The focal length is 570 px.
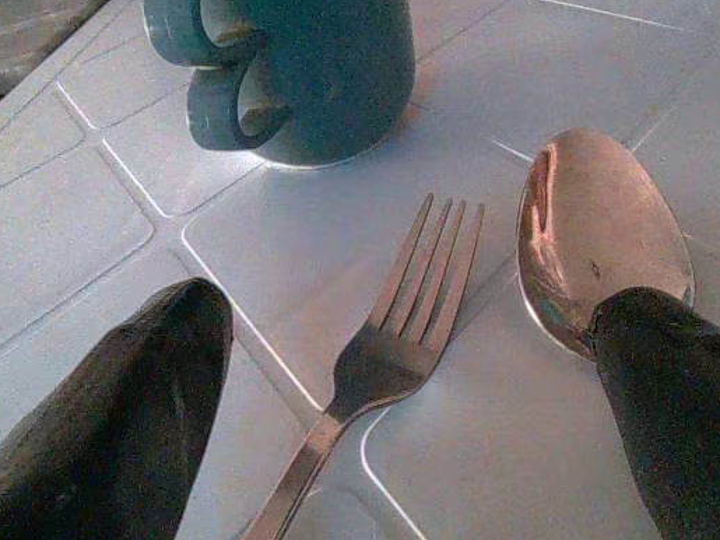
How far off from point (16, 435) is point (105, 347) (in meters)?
0.015

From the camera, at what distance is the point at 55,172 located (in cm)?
24.4

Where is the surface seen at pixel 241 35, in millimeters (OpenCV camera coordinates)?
(-31, -61, 146)

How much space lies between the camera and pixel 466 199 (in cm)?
16.8

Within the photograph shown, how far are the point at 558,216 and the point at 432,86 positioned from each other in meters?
0.109

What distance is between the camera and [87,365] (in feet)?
0.231

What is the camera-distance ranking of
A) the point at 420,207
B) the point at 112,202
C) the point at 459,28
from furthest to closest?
the point at 459,28
the point at 112,202
the point at 420,207

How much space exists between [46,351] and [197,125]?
0.079m

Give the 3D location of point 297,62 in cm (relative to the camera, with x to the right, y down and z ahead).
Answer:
(-1.8, -5.9, 15.9)

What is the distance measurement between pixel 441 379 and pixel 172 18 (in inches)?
4.20

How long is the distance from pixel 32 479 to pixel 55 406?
0.41 inches

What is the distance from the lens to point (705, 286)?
0.417 ft

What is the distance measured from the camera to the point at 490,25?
0.837 feet

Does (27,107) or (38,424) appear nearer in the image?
(38,424)

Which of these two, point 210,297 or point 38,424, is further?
point 210,297

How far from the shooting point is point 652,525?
9.5cm

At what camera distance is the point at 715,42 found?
0.673ft

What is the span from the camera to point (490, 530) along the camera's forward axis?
10.1cm

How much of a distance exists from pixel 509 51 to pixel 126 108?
18.4 cm

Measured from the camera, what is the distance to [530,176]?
5.89 inches

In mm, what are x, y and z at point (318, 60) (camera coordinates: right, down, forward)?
(-12, -60, 161)

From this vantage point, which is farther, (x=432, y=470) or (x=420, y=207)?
(x=420, y=207)

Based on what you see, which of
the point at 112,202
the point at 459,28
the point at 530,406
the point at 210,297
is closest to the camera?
the point at 210,297
